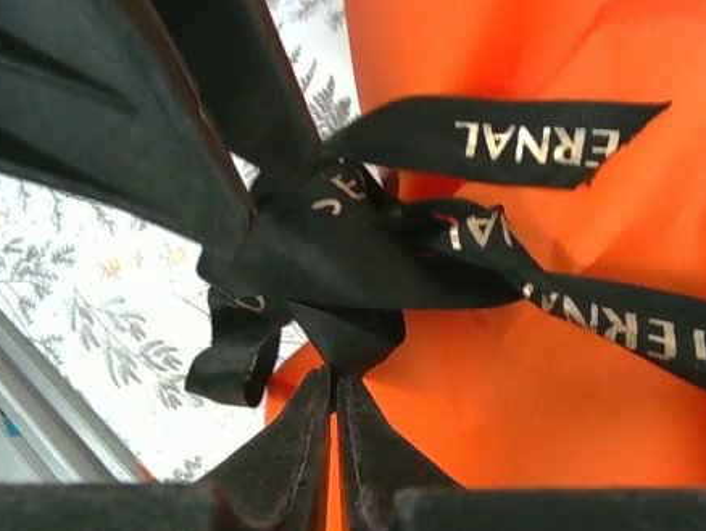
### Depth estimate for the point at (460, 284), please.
Approx. 16.9 cm

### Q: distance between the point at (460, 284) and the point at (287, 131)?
Approx. 6.0 cm

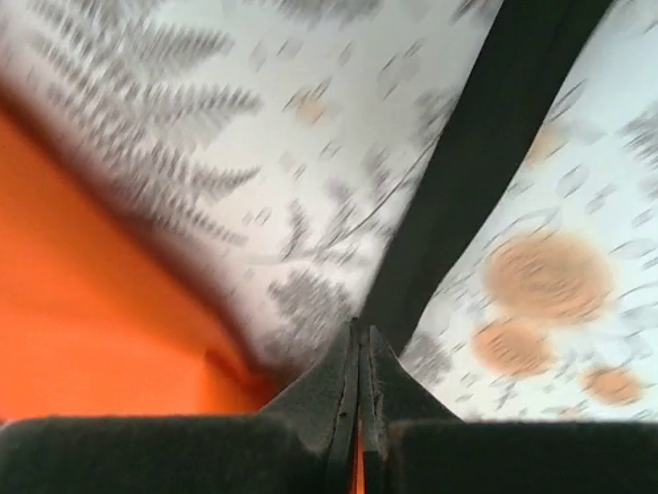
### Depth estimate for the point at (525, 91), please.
Approx. 12.8 cm

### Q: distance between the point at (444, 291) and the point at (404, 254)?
Approx. 2.2 cm

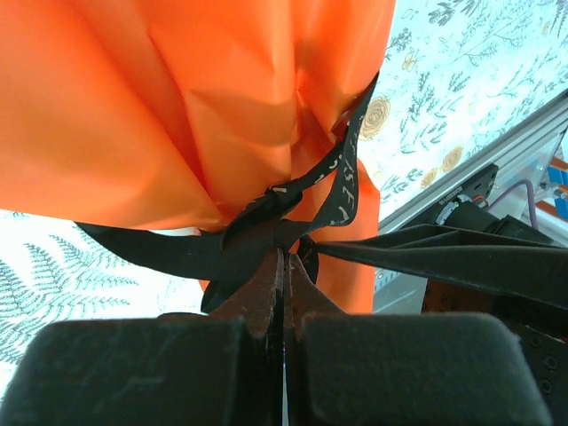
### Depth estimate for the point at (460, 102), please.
Approx. 36.5 cm

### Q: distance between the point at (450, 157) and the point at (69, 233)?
Approx. 40.5 cm

